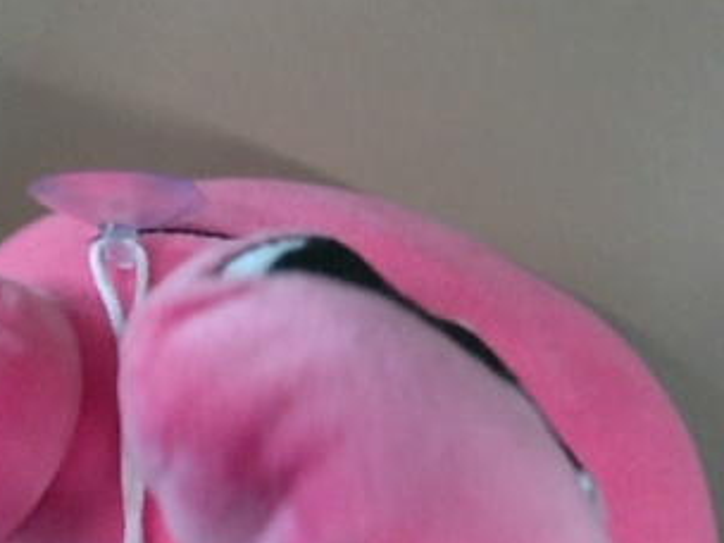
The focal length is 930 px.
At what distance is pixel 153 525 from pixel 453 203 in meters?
0.128

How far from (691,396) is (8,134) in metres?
0.199

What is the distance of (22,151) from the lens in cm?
24.7

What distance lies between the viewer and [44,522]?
0.533ft

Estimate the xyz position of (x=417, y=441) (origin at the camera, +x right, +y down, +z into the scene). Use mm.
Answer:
(7, 24, 128)

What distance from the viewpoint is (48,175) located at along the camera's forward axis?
0.812 ft

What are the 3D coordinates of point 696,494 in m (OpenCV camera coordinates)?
(0.091, 0.061, 0.259)

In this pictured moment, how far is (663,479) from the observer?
0.254m

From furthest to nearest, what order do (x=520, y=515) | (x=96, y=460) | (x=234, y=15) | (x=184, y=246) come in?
(x=234, y=15), (x=184, y=246), (x=96, y=460), (x=520, y=515)

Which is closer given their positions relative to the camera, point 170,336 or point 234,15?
point 170,336

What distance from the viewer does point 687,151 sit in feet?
0.787

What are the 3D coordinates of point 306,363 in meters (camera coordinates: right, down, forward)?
(-0.008, 0.013, 0.134)

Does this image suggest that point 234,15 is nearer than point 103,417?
No

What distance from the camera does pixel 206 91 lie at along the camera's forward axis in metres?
0.241

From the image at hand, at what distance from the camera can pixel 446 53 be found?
0.774 feet

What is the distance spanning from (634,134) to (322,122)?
0.079 meters

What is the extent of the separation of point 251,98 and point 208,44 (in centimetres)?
1.8

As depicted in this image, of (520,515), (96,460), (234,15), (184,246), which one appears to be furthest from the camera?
(234,15)

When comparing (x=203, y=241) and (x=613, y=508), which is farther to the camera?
(x=613, y=508)

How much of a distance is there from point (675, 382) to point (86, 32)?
0.599 ft

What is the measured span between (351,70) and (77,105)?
0.074m

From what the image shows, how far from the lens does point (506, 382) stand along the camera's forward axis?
14.5cm

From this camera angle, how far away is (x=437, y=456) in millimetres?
127
